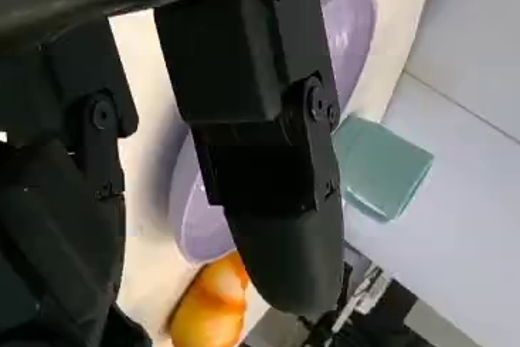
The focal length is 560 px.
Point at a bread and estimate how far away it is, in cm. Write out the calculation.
Position in the image: (213, 308)
Endpoints: (185, 289), (244, 326)
Apparent span = √((244 - 185)² + (326 - 289)²) = 70 px
Real span ≈ 5.9 cm
Distance = focal length · real span / apparent span = 560 · 5.9 / 70 = 47.2 cm
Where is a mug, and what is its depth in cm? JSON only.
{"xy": [384, 169], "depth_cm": 55.4}
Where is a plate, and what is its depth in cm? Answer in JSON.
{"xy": [347, 37], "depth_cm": 39.4}
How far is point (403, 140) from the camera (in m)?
0.570
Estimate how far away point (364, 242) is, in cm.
92.7
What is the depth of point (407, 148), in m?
0.559
